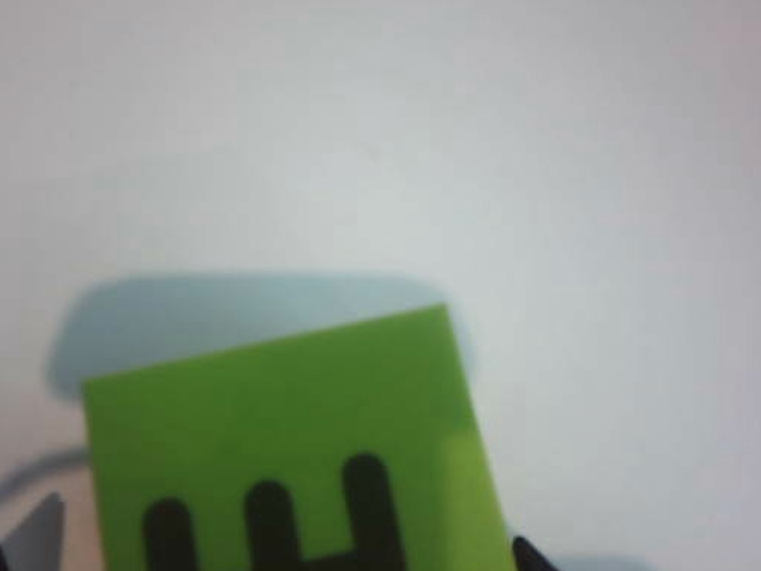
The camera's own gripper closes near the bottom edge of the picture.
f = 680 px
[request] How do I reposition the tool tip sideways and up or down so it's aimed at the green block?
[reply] right 0.3 inches / up 0.6 inches
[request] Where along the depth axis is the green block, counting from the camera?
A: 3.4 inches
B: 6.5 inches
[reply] A
